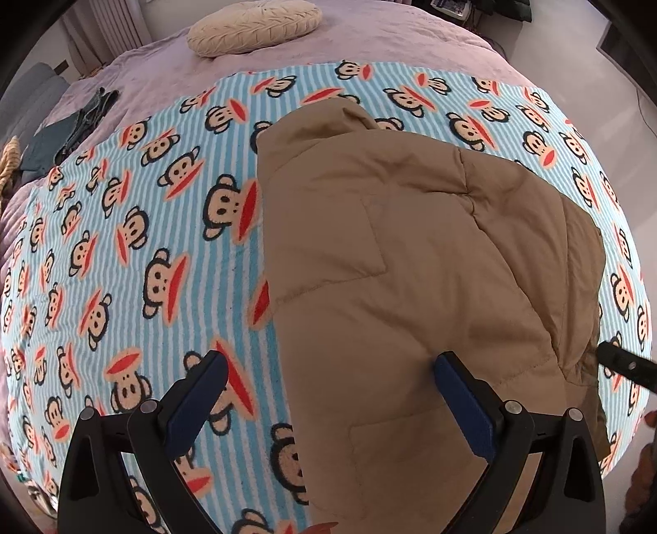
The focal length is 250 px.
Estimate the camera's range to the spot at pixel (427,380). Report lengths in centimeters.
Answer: 11.1 centimeters or so.
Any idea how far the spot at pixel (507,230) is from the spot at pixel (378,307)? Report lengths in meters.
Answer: Just about 0.105 meters.
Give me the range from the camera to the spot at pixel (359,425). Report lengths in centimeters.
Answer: About 10.7 centimeters from the camera.
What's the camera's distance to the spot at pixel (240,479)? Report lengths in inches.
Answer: Its depth is about 6.5 inches.
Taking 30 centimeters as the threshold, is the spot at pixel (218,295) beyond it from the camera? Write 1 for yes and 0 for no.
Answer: 0
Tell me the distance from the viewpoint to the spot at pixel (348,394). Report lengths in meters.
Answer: 0.111 meters.
